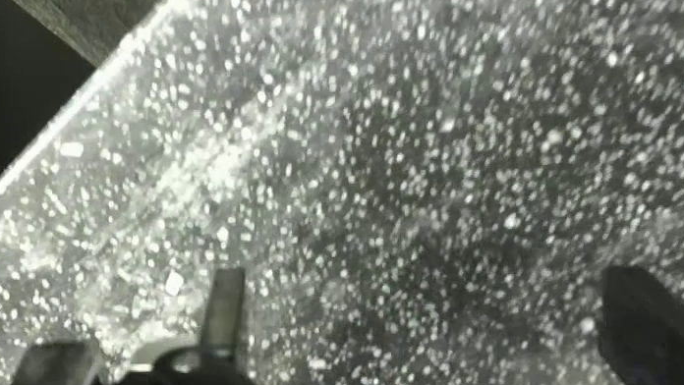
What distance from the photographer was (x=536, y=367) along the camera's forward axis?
22.6cm

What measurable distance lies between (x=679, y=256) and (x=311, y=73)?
0.408ft

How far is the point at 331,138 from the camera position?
206 mm

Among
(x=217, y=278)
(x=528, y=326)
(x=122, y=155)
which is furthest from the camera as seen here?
(x=528, y=326)

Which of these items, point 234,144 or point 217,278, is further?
point 234,144

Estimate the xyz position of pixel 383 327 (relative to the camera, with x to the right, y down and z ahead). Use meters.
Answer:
(0.013, 0.041, 0.219)

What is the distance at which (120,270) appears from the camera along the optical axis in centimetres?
20.8

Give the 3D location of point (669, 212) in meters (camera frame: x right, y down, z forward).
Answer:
(0.097, 0.006, 0.219)

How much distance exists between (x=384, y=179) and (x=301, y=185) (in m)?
0.024

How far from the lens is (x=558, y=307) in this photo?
223 mm

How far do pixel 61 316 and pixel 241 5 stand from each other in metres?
0.105

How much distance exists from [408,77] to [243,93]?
0.046m

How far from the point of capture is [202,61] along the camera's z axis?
0.198 meters

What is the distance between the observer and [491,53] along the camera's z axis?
0.205 metres

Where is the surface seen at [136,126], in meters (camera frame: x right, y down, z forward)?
(-0.058, -0.018, 0.200)

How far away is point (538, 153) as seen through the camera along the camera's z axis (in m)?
0.212

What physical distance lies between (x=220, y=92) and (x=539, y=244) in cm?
10.4

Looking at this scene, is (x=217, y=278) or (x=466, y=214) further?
(x=466, y=214)

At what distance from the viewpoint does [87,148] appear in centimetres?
20.0

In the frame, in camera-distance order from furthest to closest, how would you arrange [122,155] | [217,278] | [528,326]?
1. [528,326]
2. [122,155]
3. [217,278]

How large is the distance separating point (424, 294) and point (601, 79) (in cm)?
8.0

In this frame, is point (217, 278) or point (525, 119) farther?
point (525, 119)

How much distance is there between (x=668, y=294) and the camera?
0.479 feet
